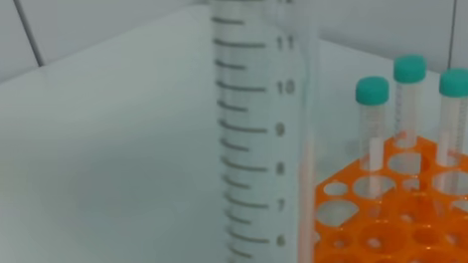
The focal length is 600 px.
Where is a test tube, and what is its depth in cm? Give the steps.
Pixel: (410, 67)
Edge pixels: (410, 55), (410, 147)
Apparent span = 147 - 55 = 92 px
Real span: about 6.4 cm
Depth = focal length * real span / apparent span = 600 * 6.4 / 92 = 41.7 cm
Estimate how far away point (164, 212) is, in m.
0.490
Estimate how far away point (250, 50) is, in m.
0.091
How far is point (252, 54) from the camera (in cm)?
9.1
